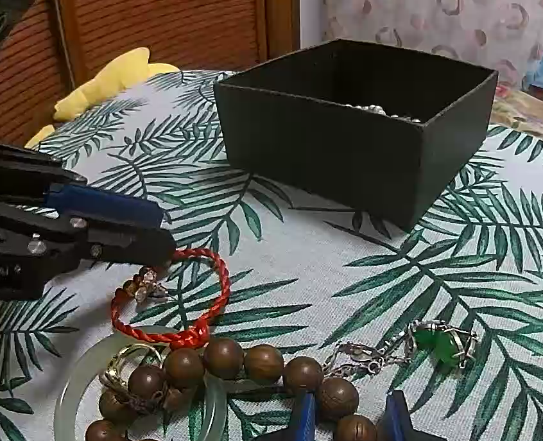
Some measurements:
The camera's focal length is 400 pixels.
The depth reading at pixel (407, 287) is 15.6 centimetres.
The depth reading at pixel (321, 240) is 18.6 centimetres.
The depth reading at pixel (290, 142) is 20.6 centimetres.
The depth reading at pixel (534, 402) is 10.5 centimetres.
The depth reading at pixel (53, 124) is 64.7 centimetres.
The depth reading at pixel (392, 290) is 15.6 centimetres.
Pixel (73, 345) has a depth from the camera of 15.8 centimetres.
